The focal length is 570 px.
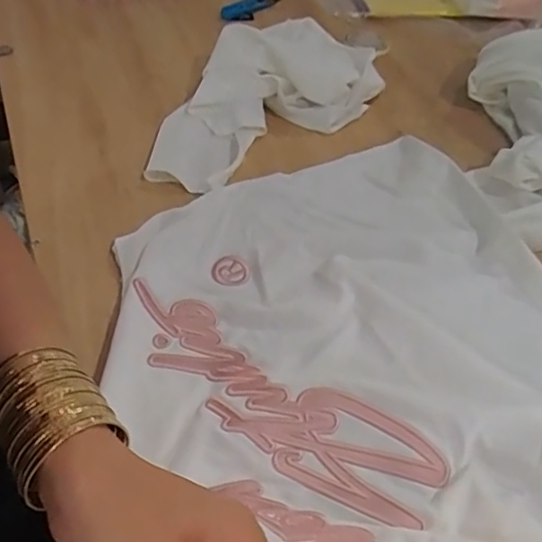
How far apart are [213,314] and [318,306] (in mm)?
96

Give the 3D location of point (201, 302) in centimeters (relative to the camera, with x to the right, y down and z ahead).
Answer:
(-6.2, 2.8, 50.5)

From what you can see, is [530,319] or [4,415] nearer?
[4,415]

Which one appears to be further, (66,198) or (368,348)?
(66,198)

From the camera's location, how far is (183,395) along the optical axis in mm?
446

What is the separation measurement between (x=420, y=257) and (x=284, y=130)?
246 mm

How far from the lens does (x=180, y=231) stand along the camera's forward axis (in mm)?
553

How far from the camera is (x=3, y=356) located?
29.9cm

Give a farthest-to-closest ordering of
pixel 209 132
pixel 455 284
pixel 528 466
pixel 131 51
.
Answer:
pixel 131 51 → pixel 209 132 → pixel 455 284 → pixel 528 466

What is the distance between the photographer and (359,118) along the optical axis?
0.707 m

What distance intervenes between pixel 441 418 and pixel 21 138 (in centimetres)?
52.6

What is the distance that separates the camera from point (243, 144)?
64.7 centimetres

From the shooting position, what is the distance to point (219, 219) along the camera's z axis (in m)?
0.574

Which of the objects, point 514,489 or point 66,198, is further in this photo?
point 66,198

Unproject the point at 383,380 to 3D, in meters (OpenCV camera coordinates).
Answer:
(0.093, 0.090, 0.469)

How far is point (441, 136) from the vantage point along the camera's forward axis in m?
0.695

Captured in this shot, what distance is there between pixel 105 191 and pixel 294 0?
513 millimetres

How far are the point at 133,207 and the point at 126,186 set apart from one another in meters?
0.038

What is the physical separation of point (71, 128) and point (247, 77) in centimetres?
21.3

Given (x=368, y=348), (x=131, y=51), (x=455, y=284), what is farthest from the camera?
(x=131, y=51)

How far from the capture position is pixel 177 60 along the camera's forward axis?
775 millimetres

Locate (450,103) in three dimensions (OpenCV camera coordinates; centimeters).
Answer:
(23.7, -22.1, 75.2)

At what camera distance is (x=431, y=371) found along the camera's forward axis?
0.474 meters
